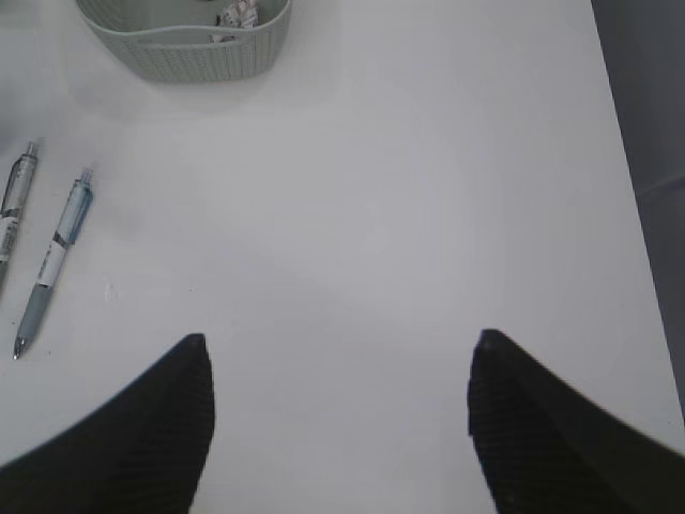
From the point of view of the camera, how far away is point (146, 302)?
0.408 m

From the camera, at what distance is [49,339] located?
39.5 cm

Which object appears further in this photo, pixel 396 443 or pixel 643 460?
pixel 396 443

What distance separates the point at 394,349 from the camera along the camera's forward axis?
42.3 centimetres

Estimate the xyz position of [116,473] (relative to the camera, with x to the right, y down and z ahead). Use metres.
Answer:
(-0.031, 0.032, 0.071)

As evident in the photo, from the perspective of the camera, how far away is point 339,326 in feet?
1.383

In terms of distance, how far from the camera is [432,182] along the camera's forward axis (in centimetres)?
45.5

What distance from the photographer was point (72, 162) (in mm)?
423

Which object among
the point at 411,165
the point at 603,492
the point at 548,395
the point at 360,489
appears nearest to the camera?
the point at 603,492

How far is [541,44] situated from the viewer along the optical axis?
49.4cm

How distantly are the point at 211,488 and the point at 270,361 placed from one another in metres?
0.099

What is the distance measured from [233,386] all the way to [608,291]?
32.2 cm

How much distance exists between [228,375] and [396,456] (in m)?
0.144

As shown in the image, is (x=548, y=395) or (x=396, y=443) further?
(x=396, y=443)

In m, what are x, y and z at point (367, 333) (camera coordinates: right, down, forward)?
(0.018, 0.078, 0.423)

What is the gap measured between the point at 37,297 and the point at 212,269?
12.5cm

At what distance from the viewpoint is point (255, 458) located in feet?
1.297
